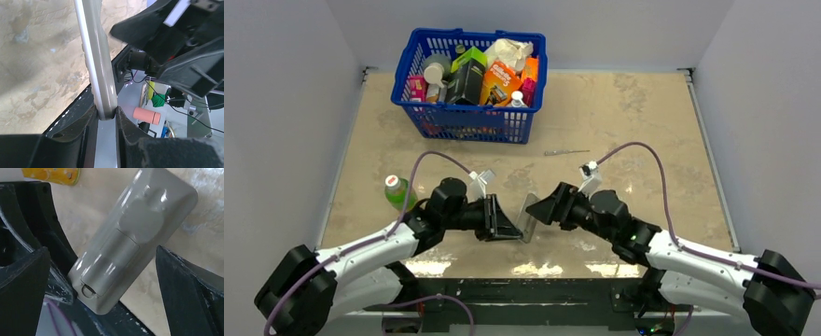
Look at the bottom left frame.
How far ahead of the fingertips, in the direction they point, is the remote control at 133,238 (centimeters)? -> About 1.3 centimeters
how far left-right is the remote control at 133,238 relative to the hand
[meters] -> Right 0.023 meters
